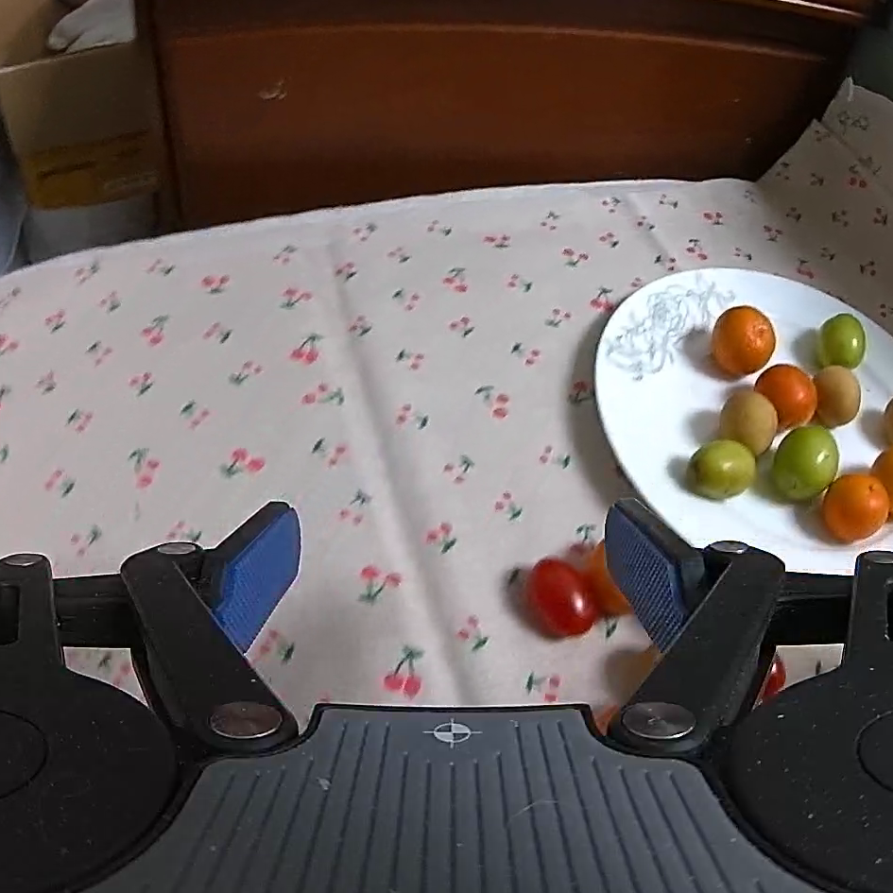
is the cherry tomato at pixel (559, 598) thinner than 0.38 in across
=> no
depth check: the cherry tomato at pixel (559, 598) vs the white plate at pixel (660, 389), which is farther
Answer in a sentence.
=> It would be the white plate.
